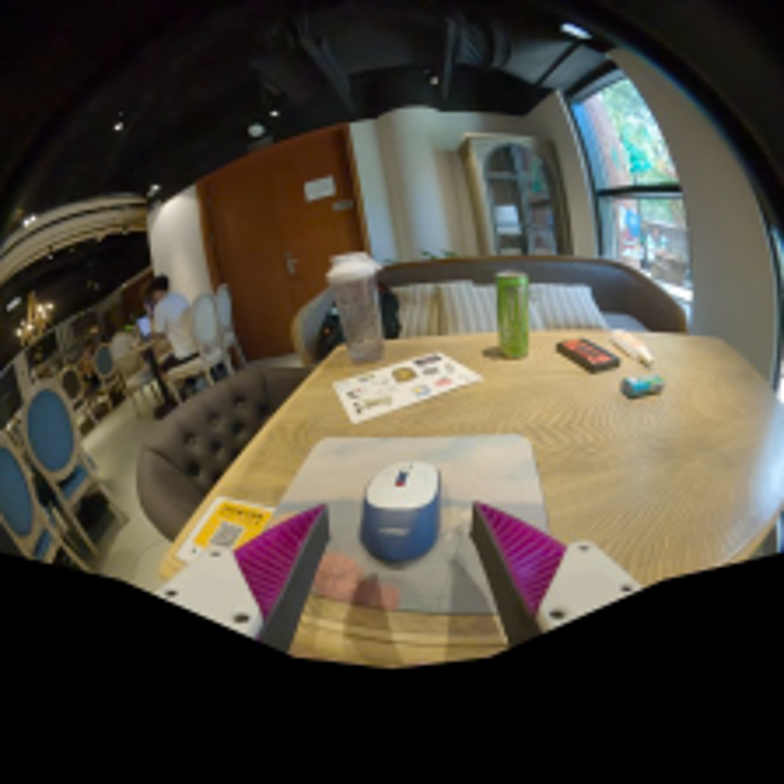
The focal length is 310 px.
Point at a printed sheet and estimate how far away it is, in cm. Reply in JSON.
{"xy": [404, 386], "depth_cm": 49.7}
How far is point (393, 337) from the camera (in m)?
1.328
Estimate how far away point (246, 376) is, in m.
0.829
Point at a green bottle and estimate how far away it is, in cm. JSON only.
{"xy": [512, 313], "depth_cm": 49.3}
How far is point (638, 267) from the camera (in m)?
1.513
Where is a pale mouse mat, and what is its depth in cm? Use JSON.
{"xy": [449, 460], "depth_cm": 32.1}
